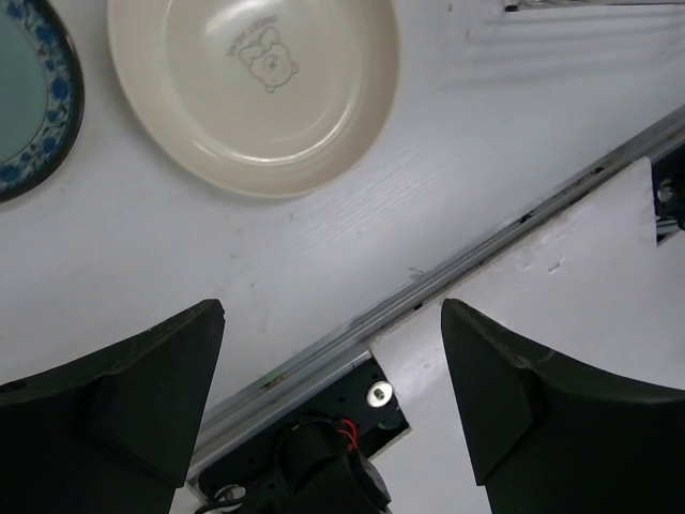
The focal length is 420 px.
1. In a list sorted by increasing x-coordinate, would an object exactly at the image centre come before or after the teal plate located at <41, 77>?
after
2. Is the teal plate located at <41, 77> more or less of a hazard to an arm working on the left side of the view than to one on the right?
more
